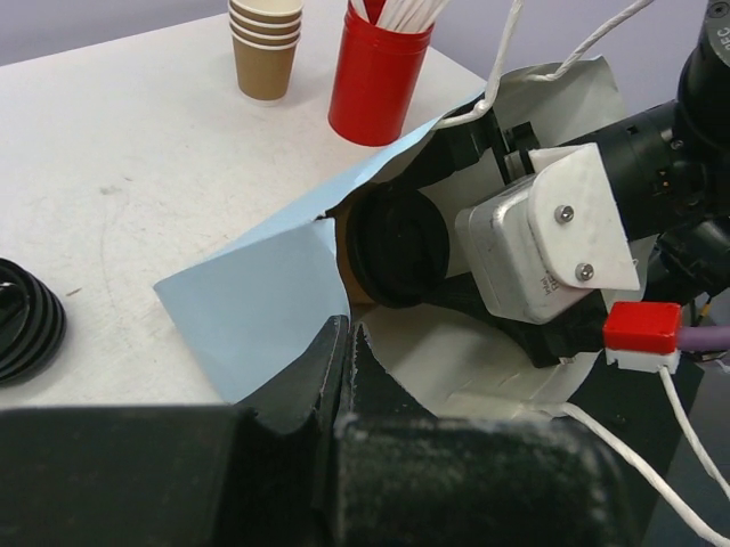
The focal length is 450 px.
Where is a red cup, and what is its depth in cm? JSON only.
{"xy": [379, 65], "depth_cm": 51.5}
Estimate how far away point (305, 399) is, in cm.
8.2
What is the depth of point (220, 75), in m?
0.629
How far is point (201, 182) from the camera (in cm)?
50.4
